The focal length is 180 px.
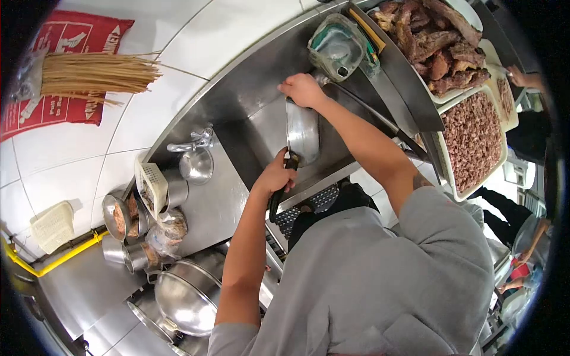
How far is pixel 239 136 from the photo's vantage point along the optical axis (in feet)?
2.182

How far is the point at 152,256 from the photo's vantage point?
712mm

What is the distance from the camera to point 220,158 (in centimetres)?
59.8

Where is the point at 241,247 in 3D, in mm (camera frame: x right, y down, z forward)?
(-71, 134, 340)

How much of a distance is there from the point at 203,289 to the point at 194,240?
0.255 m

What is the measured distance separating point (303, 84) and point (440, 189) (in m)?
0.371

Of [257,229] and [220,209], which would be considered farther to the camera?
[220,209]

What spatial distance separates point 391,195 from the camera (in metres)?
0.292

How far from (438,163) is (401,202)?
32.6 cm

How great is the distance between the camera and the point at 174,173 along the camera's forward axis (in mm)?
675

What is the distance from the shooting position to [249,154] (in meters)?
0.697

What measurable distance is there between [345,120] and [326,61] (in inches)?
6.49

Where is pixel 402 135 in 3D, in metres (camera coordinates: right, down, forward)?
(0.345, -0.121, 0.412)

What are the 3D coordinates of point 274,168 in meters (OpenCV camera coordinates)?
(-0.009, -0.025, 0.436)

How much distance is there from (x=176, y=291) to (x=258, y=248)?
531 millimetres

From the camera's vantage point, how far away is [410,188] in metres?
0.248

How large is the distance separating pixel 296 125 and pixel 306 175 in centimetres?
34.9

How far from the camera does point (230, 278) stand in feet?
0.985

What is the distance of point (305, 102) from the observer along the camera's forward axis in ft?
1.369
